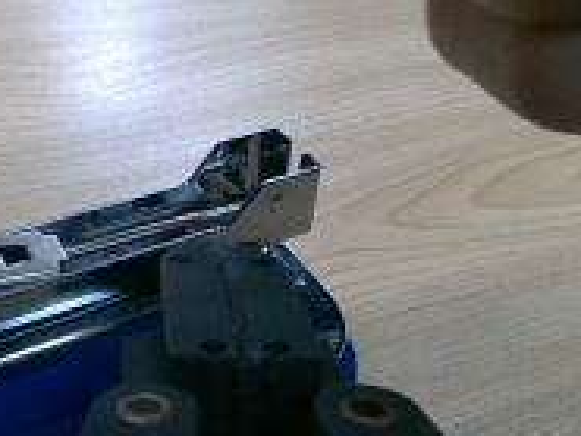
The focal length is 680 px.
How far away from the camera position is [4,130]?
193 mm

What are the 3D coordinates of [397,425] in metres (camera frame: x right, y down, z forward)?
(0.010, 0.021, 0.070)

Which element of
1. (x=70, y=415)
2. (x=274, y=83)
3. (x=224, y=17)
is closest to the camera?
(x=70, y=415)

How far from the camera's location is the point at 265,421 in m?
0.077

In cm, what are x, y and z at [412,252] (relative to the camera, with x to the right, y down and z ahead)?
(2.8, 0.9, 17.6)

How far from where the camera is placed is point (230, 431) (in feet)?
0.250

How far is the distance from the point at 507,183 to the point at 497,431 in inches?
3.66

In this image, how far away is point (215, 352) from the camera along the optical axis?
7.7 cm

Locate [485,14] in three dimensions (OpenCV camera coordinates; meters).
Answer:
(0.019, -0.021, 0.078)

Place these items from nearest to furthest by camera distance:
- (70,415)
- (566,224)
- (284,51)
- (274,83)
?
1. (70,415)
2. (566,224)
3. (274,83)
4. (284,51)

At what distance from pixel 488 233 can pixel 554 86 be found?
0.118 m

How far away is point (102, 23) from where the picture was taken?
10.60 inches

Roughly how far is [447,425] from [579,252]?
0.243 feet

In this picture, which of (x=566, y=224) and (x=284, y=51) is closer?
(x=566, y=224)

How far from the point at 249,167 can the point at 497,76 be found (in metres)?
0.038

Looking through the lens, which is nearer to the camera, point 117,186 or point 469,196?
point 117,186

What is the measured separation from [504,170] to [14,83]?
0.509 feet

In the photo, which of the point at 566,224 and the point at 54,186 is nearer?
the point at 54,186

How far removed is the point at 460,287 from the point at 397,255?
0.016m

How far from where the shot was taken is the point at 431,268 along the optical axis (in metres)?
0.172

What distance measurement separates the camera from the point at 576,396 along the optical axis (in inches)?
5.73

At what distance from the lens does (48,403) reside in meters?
0.085

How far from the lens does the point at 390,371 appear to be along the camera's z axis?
141 millimetres
